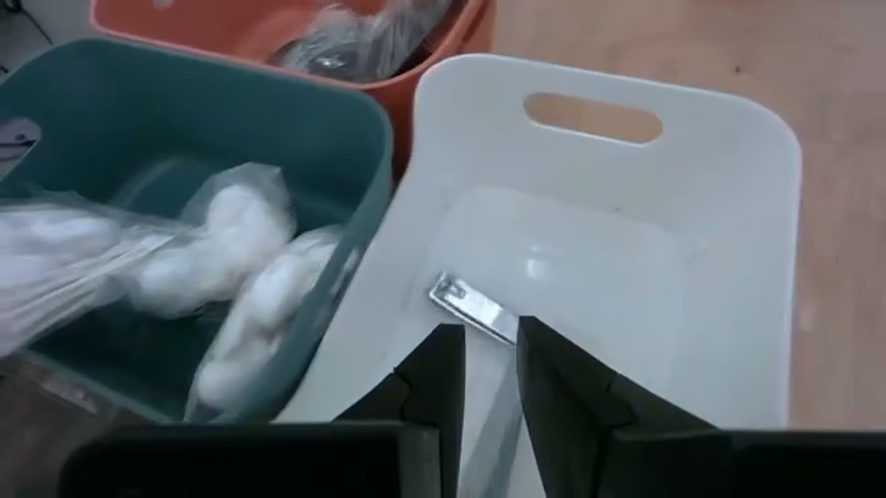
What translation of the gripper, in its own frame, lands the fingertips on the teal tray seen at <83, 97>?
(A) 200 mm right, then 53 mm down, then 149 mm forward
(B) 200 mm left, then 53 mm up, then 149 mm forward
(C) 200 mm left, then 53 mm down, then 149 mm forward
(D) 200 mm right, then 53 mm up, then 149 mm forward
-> (B) 200 mm left, then 53 mm up, then 149 mm forward
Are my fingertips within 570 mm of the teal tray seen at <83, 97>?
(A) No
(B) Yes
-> (B) Yes
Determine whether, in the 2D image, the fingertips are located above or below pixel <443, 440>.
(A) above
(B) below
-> (A) above
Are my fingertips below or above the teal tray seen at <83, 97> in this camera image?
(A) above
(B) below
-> (B) below
